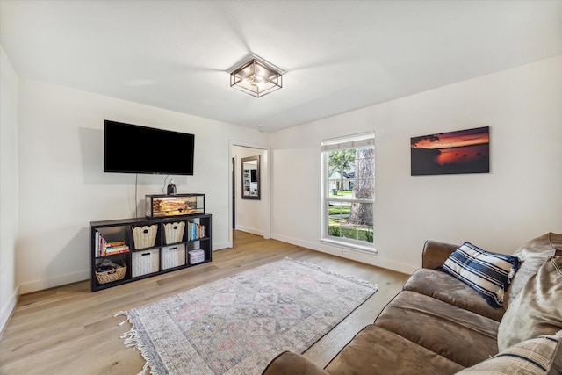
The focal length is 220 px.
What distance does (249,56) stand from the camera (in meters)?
2.08

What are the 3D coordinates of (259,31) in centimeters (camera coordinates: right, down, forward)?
(-17, -123, 176)

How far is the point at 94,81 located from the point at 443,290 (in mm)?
4051

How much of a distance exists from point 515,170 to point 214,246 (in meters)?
4.34

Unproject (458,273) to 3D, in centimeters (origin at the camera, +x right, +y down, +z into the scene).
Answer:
(148, 71, 185)

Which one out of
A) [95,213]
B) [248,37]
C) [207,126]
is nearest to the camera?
[248,37]

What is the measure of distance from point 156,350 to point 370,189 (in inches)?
129

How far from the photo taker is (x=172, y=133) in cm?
337

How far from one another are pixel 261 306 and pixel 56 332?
1.73 m

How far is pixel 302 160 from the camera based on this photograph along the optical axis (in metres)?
4.45

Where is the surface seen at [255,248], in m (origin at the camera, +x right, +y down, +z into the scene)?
(-0.49, 1.19, 4.36)

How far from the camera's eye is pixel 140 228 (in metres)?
2.96

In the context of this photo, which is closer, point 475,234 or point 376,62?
point 376,62

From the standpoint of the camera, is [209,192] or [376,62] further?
[209,192]

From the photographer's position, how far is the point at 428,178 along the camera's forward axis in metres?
2.93

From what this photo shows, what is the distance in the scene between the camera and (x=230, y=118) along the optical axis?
4.03 m

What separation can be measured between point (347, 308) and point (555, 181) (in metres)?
2.37

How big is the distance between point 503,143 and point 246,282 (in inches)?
131

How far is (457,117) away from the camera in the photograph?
2.70 m

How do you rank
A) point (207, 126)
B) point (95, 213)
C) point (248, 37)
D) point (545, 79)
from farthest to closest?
1. point (207, 126)
2. point (95, 213)
3. point (545, 79)
4. point (248, 37)

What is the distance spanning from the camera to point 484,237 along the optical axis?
255 cm

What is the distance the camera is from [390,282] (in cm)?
282

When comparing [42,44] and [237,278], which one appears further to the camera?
[237,278]
